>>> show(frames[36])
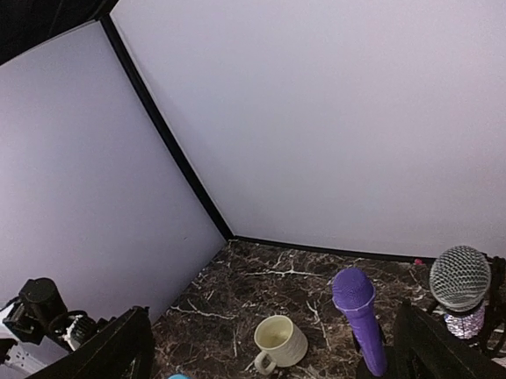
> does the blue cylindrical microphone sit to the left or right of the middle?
Right
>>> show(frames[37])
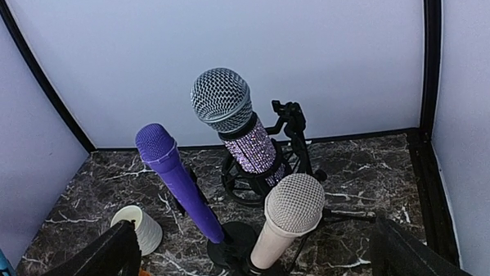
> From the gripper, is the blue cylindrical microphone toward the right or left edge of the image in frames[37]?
Left
